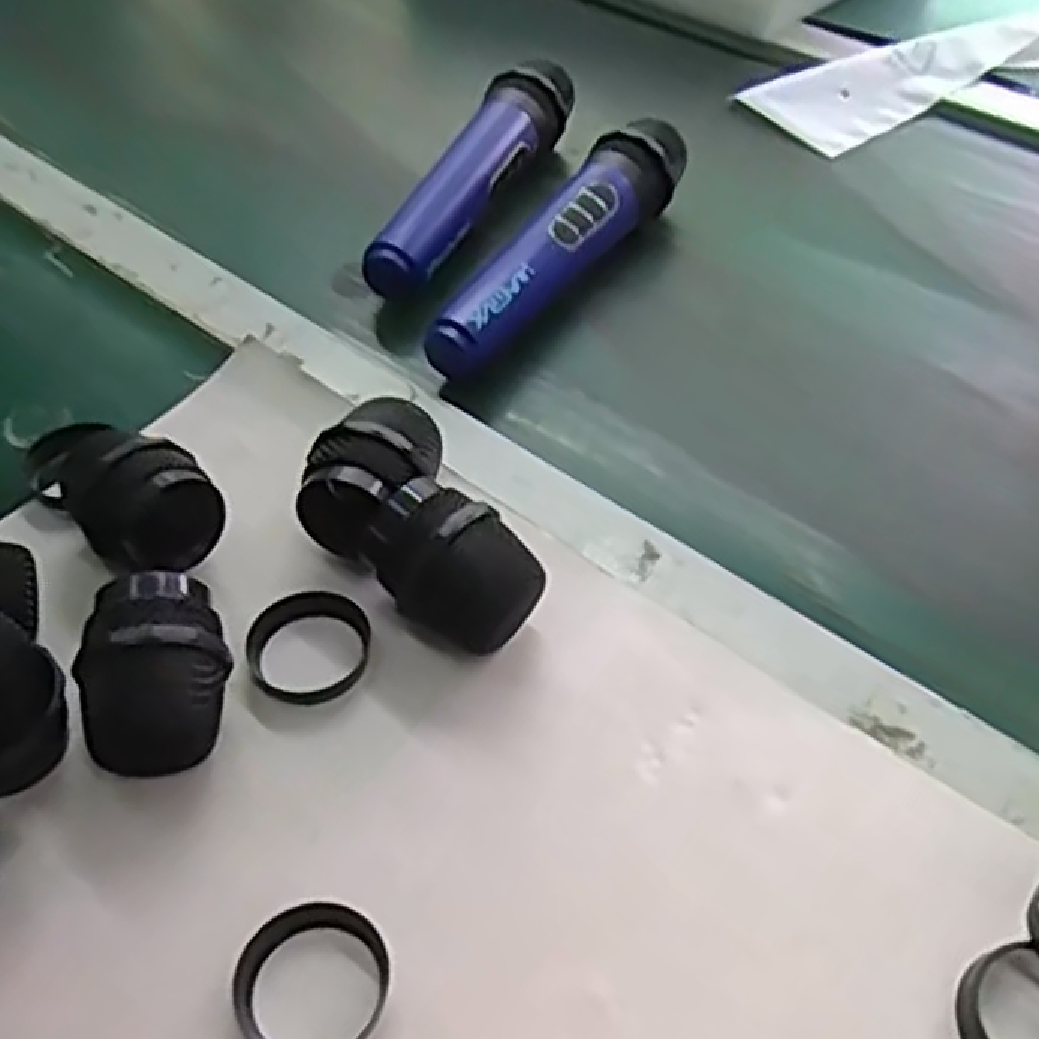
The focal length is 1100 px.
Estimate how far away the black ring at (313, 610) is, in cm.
39.9
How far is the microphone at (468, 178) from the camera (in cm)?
58.3
